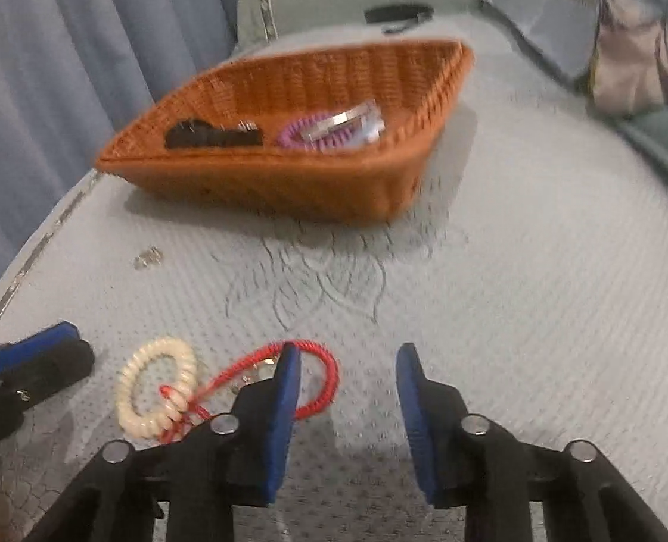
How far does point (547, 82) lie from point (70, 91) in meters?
0.81

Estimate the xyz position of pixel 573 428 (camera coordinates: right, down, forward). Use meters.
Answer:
(0.093, 0.062, 0.111)

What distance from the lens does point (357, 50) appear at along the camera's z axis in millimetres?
274

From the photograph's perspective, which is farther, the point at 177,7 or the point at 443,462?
the point at 177,7

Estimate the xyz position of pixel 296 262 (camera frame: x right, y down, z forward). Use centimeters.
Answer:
(-2.1, -0.5, 20.2)

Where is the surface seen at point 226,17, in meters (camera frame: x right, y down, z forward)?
(-0.370, -0.842, 0.974)

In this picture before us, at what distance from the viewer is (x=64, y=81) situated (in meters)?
0.50

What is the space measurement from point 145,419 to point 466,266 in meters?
0.17

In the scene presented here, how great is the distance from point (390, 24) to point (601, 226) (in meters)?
0.80

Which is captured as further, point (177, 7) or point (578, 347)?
point (177, 7)

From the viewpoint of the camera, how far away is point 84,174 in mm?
630

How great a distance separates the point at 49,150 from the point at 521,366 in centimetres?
77.5

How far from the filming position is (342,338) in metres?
0.16

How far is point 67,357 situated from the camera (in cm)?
12.5

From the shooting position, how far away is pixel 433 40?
0.796 ft

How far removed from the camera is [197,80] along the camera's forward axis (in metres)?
0.34

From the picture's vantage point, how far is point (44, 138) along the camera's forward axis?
507mm

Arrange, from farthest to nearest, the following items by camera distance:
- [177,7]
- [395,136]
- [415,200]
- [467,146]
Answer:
1. [177,7]
2. [467,146]
3. [415,200]
4. [395,136]

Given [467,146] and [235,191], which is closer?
[235,191]

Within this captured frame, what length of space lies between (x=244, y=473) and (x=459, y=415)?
0.167 feet

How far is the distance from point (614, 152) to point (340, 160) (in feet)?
0.81

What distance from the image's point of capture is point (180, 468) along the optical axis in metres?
0.06

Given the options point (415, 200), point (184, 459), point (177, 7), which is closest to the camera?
point (184, 459)
